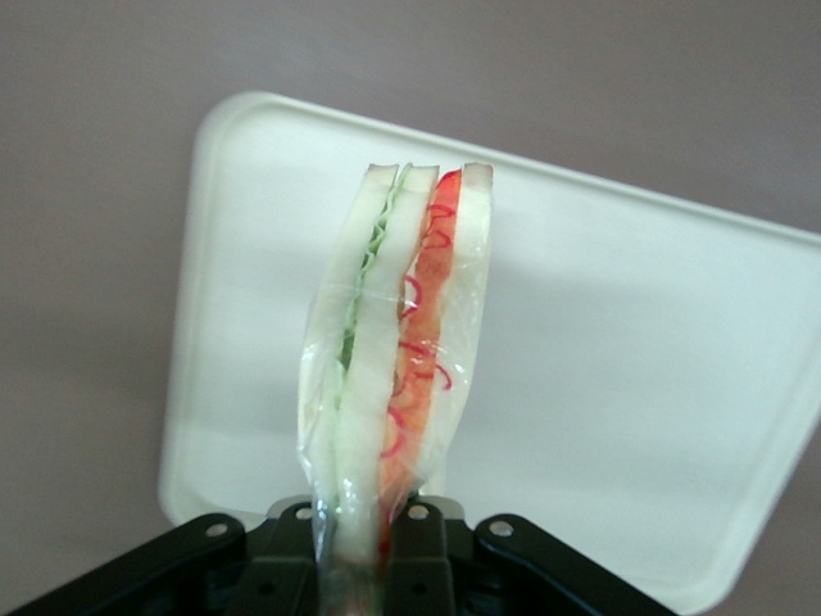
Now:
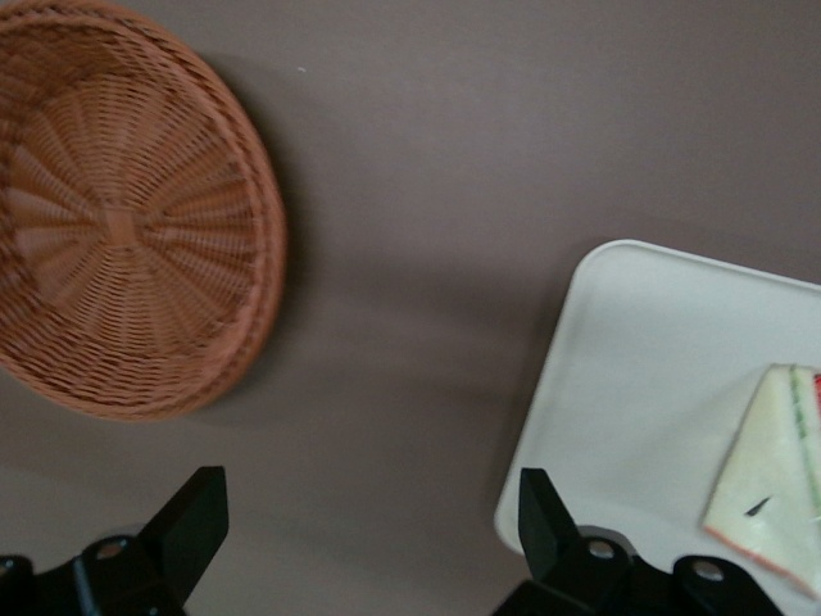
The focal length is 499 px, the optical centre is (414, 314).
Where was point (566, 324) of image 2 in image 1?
[222, 230]
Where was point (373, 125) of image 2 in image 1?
out of view
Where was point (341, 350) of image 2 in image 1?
out of view
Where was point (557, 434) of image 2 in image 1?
[238, 383]
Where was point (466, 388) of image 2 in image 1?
[105, 329]
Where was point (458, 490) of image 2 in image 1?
[124, 470]
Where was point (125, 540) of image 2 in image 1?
on the gripper
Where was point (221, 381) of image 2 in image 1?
out of view
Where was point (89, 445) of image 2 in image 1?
out of view
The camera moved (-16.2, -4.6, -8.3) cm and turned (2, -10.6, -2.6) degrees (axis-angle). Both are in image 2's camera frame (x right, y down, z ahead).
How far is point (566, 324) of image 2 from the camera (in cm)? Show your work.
Same point in image 1: (222, 230)
Lens distortion: small
Without the rotation = (222, 230) rotated by (-2, 10.6, 2.6) degrees = (326, 246)
Shift in x = 326 - 566 = -240 px
Pixels from centre = 326 - 414 = -88 px
Depth = (focal length · move right - pixels from centre · move ahead) / shift = (499 · (-16.2) - (-88) · (-8.3)) / (-240) = (-8083.8 - 730.4) / (-240) = -8814.2 / (-240) = 36.7 cm
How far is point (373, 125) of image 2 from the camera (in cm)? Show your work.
Same point in image 1: out of view, so can't triangulate
Depth by eye ≈ 35.3 cm
